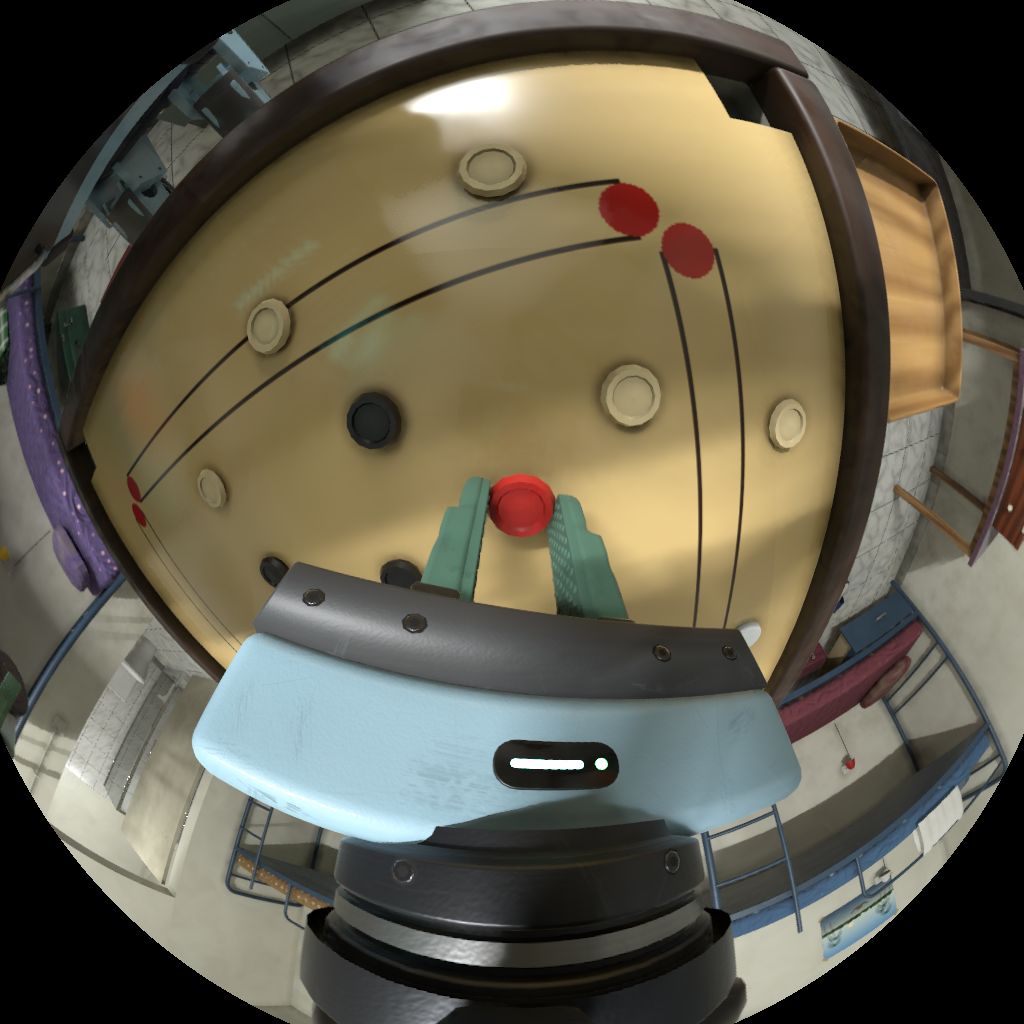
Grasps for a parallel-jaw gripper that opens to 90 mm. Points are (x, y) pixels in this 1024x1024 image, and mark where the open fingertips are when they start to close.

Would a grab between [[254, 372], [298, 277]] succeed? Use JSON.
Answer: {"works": true}

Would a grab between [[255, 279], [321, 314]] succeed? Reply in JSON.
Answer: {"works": false, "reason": "slips"}

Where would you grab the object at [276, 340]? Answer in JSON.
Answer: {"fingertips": [[273, 372], [275, 280]]}

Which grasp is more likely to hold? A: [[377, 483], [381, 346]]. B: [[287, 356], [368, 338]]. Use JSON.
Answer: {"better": "A", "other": "misses"}

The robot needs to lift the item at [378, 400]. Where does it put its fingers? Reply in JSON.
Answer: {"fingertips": [[350, 377], [405, 459]]}

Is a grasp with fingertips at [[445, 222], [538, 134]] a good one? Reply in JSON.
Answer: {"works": true}

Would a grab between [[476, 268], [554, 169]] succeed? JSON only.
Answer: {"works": false, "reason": "slips"}

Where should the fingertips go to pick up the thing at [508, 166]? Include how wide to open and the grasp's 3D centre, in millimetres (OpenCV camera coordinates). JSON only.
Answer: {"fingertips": [[438, 213], [545, 142]], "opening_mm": 63, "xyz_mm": [-9, -152, 96]}

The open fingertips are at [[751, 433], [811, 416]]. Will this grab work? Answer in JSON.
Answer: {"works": true}

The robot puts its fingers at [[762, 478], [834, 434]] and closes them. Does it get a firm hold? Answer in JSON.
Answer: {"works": false, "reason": "misses"}

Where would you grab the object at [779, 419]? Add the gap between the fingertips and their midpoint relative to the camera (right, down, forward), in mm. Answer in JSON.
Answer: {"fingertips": [[768, 461], [796, 383]], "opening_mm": 53, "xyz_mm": [163, -54, 151]}

